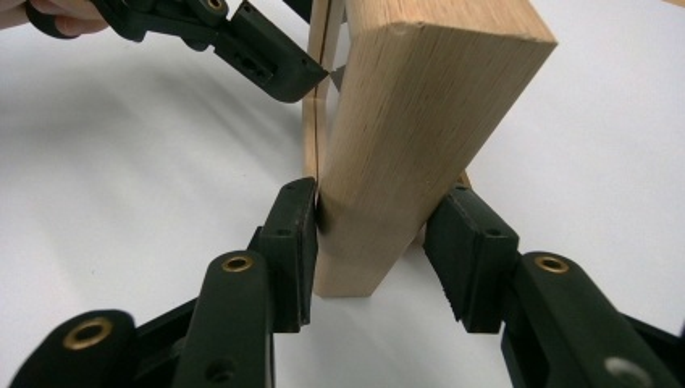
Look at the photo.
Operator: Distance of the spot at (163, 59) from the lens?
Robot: Around 24.4 cm.
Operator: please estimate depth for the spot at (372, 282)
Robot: Around 13.2 cm.
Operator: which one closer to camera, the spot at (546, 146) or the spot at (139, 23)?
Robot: The spot at (139, 23).
